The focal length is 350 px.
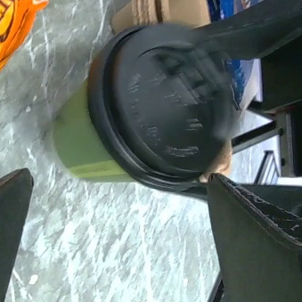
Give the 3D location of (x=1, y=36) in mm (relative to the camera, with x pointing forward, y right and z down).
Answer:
(206, -92, -70)

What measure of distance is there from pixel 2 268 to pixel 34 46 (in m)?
0.18

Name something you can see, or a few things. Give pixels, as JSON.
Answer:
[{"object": "coffee cup", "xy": [81, 140]}]

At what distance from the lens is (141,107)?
6.23 inches

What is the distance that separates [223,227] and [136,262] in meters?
0.25

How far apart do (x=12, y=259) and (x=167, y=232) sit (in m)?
0.30

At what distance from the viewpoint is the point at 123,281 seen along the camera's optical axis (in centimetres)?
33.7

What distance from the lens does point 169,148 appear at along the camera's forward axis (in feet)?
0.53

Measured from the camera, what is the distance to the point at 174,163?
0.16 m

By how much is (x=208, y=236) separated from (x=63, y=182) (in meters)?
0.30

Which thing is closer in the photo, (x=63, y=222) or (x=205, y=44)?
(x=205, y=44)

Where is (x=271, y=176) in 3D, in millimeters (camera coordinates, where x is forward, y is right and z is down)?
(828, 279, 58)

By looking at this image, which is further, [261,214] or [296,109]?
[296,109]

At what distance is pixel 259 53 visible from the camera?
23.2 centimetres

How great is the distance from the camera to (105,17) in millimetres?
324

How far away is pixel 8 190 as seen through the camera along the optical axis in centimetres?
12.0

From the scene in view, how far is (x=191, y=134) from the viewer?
16.9cm

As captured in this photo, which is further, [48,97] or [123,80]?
[48,97]
